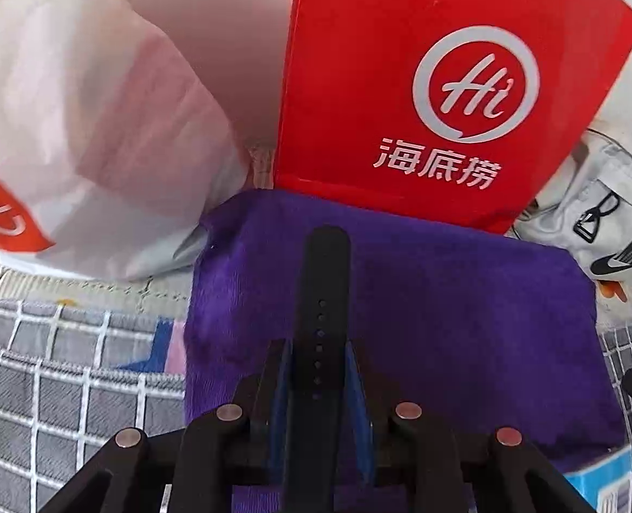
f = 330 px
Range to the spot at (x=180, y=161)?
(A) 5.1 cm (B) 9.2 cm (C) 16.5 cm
C
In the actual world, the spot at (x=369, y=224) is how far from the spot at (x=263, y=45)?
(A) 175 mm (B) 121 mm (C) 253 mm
A
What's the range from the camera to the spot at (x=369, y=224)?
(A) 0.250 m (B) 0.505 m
A
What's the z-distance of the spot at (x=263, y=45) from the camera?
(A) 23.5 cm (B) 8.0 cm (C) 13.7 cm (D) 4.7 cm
A
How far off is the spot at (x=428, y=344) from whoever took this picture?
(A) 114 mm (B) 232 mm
B
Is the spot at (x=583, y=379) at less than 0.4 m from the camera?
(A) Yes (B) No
A
